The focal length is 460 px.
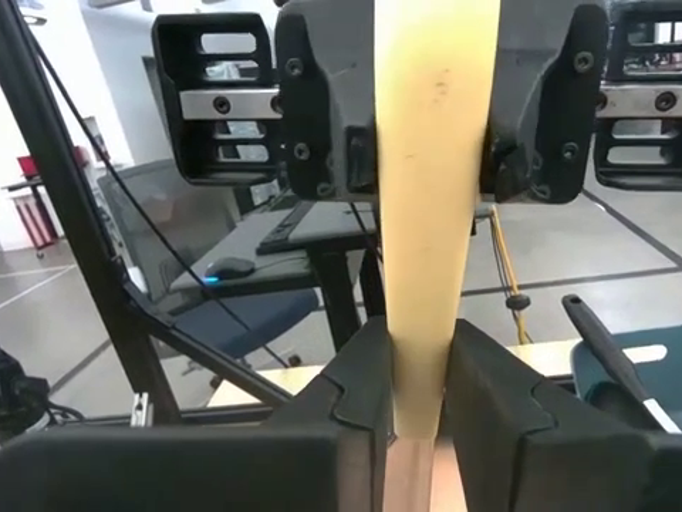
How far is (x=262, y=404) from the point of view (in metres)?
0.696

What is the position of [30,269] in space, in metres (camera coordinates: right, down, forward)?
(-3.210, 0.143, 5.049)

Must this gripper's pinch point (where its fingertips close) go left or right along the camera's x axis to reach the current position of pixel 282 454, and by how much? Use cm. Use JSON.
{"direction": "left", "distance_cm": 2.4}

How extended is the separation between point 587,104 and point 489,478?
0.346 feet

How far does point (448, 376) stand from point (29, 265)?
239.67 inches

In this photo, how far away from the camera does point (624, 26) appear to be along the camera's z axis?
136 mm

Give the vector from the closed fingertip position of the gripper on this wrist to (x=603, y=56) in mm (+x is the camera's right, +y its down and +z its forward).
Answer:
(52, -74, 12)

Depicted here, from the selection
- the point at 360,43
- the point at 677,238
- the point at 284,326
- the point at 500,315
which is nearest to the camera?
the point at 360,43

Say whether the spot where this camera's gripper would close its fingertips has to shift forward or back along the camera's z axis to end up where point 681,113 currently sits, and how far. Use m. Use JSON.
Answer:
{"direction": "forward", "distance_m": 0.028}

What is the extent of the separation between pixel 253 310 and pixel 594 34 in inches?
60.48

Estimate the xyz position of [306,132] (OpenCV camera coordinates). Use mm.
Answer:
(-10, -38, 144)

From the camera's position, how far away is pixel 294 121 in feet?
0.472

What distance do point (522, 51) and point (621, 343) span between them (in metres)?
0.509

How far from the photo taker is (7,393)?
0.671 meters

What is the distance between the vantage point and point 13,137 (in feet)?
16.780

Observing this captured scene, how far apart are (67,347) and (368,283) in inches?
106.98

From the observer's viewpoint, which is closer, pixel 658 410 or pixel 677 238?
pixel 658 410

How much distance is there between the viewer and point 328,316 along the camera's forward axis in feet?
3.659

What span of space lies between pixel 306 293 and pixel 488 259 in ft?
5.922

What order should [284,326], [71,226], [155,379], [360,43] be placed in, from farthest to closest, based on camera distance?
[284,326] → [155,379] → [71,226] → [360,43]

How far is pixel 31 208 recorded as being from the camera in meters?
5.397

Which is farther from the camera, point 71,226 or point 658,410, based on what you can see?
point 71,226

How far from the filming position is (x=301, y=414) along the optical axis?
6.1 cm

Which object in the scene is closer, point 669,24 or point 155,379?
point 669,24

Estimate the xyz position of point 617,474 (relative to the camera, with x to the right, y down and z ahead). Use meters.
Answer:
(0.025, 0.020, 0.039)

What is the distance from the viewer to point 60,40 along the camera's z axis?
4.993 meters

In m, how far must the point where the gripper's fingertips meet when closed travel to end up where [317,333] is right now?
2.389
